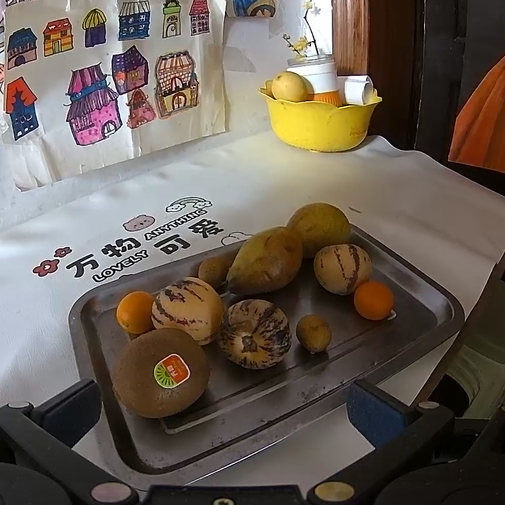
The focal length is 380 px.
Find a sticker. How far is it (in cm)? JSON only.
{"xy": [172, 371], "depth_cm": 22.4}
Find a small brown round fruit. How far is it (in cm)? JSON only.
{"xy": [314, 332], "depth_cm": 26.9}
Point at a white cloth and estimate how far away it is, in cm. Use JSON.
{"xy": [3, 316], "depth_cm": 33.6}
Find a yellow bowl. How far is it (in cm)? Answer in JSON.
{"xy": [308, 125], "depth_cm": 54.8}
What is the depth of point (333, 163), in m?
0.564
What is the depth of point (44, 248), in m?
0.425
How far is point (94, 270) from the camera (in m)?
0.386
